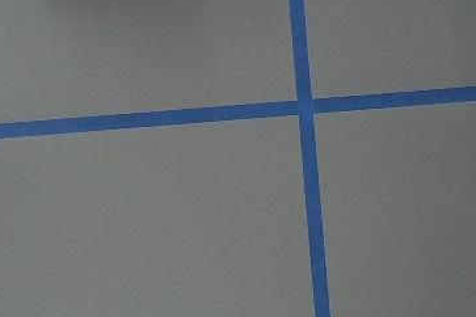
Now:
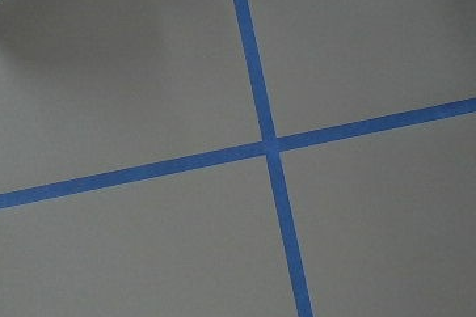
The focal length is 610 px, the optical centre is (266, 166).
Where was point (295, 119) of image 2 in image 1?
[334, 82]
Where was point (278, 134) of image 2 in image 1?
[314, 95]
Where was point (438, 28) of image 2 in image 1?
out of view
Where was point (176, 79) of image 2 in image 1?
[215, 24]
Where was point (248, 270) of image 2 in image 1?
[266, 231]
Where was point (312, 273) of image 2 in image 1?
[332, 241]
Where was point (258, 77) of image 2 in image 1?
[301, 34]
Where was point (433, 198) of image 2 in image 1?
[464, 180]
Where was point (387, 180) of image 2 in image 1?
[420, 156]
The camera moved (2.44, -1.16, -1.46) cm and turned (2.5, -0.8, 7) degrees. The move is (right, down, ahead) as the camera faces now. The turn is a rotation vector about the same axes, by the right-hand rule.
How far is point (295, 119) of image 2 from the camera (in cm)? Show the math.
Same point in image 1: (334, 82)
Lens distortion: small
With the camera's turn undone = (334, 82) rotated by (-2.5, 0.8, -7) degrees = (333, 101)
Disparity in x = 333 - 295 = 38 px
Pixels from centre = 333 - 266 = 67 px
Depth = (focal length · move right - pixels from centre · move ahead) / disparity = (610 · 2.44 - 67 · (-1.46)) / 38 = (1488.4 - (-97.82)) / 38 = 1586.22 / 38 = 41.7 cm
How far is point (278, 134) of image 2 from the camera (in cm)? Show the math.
Same point in image 1: (314, 95)
Lens distortion: small
With the camera's turn undone = (314, 95) rotated by (-2.5, 0.8, -7) degrees = (315, 116)
Disparity in x = 315 - 278 = 37 px
Pixels from centre = 315 - 266 = 49 px
Depth = (focal length · move right - pixels from centre · move ahead) / disparity = (610 · 2.44 - 49 · (-1.46)) / 37 = (1488.4 - (-71.54)) / 37 = 1559.94 / 37 = 42.2 cm
